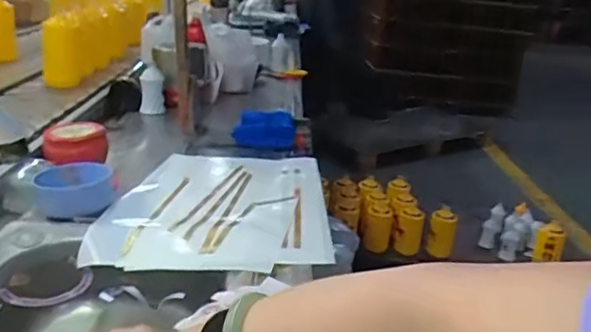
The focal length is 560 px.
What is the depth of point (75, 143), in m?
0.947
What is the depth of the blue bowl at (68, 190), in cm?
83.1
